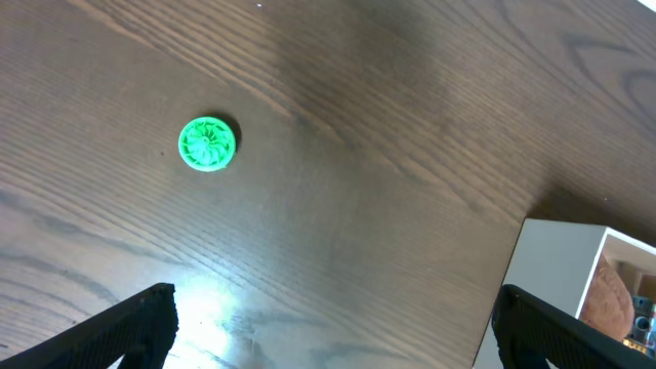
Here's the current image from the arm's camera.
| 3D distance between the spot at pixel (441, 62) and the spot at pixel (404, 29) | 5.7 cm. |
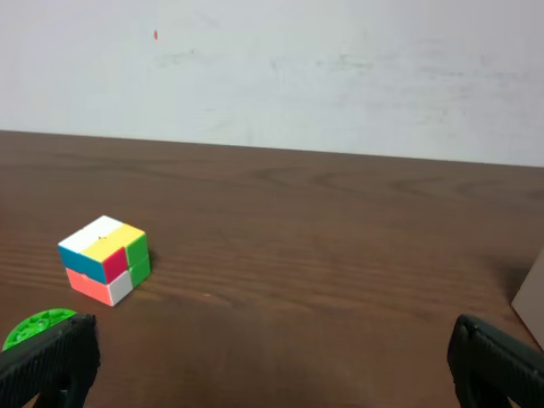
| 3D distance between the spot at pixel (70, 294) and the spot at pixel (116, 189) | 18.6 cm. |
